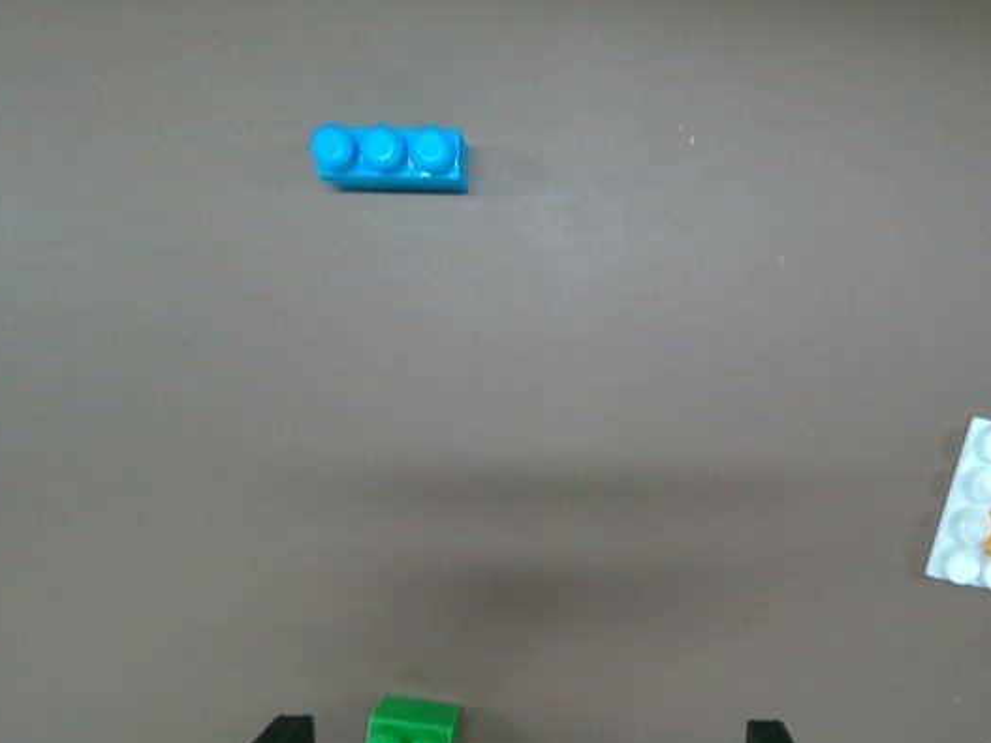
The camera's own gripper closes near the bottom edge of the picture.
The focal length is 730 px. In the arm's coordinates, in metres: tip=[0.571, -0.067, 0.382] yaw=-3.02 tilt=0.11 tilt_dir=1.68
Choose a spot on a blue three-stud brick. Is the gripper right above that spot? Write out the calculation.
Blue three-stud brick: pixel (367, 158)
Going straight down, the gripper lands at: (565, 440)
Error right in the image ≈ -0.120 m
Error up in the image ≈ 0.193 m
Image right, in the arm's axes = (cos(yaw), sin(yaw)) = (cos(-3.02), sin(-3.02)) = (-0.993, -0.121)
Image up, in the arm's axes = (-sin(yaw), cos(yaw)) = (0.121, -0.993)
Move = error right × image right + error up × image up = -0.120 × (-0.993, -0.121) + 0.193 × (0.121, -0.993) = (0.143, -0.177) m
Goal = tip + move = (0.571, -0.067) + (0.143, -0.177) = (0.714, -0.244) m
Distance to move = √(0.143² + (-0.177)²) = 0.228 m
Lined up (within 0.02 m)? 0.228 ≥ 0.02, so no
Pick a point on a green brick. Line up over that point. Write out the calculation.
Green brick: pixel (408, 728)
Going straight down, the gripper lands at: (565, 440)
Error right in the image ≈ -0.122 m
Error up in the image ≈ -0.208 m
Image right, in the arm's axes = (cos(yaw), sin(yaw)) = (cos(-3.02), sin(-3.02)) = (-0.993, -0.121)
Image up, in the arm's axes = (-sin(yaw), cos(yaw)) = (0.121, -0.993)
Move = error right × image right + error up × image up = -0.122 × (-0.993, -0.121) + (-0.208) × (0.121, -0.993) = (0.096, 0.221) m
Goal = tip + move = (0.571, -0.067) + (0.096, 0.221) = (0.667, 0.154) m
Distance to move = √(0.096² + 0.221²) = 0.241 m
Already lined up (within 0.02 m)? 0.241 ≥ 0.02, so no
